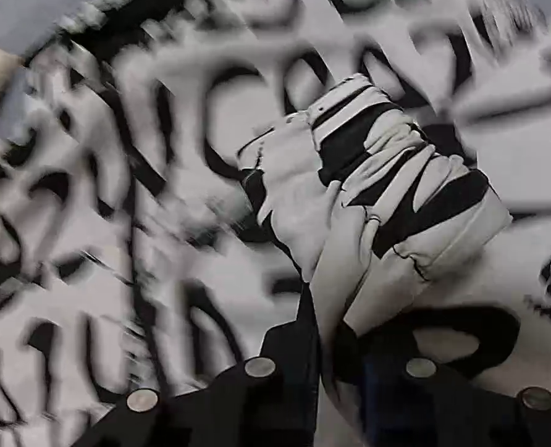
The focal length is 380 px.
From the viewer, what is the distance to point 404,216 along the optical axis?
10.4cm

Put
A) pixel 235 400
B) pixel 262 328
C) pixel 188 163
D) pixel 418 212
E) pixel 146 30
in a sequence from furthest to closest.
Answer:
pixel 146 30 > pixel 188 163 > pixel 262 328 > pixel 418 212 > pixel 235 400

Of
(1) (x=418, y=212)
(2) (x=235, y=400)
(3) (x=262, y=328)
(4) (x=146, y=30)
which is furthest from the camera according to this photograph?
(4) (x=146, y=30)

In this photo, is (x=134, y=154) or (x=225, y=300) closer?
(x=225, y=300)

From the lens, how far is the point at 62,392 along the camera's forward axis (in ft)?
0.575

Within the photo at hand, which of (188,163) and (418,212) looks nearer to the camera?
(418,212)

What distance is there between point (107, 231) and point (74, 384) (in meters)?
0.097

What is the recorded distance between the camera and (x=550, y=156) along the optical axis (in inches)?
6.71

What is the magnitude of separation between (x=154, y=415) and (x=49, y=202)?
9.14 inches

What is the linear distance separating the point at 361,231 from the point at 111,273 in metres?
0.163

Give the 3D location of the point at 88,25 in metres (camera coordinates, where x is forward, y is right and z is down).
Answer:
(0.304, -0.191, -0.187)

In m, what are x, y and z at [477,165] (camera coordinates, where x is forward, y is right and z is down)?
(0.183, 0.108, -0.031)

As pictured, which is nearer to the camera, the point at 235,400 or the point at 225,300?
the point at 235,400

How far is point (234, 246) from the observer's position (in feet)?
0.635

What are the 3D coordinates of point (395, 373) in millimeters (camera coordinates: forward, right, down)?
(77, 26, 34)

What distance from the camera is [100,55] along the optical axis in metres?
0.289

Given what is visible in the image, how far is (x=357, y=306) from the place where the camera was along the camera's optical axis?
10.1 centimetres

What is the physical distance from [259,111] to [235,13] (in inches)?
3.28

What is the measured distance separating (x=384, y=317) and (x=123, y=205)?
0.186 meters

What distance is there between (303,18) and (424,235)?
0.216m

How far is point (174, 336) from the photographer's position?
0.578 ft

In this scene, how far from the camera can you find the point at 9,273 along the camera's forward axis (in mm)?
230

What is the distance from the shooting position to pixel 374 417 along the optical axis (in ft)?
0.234
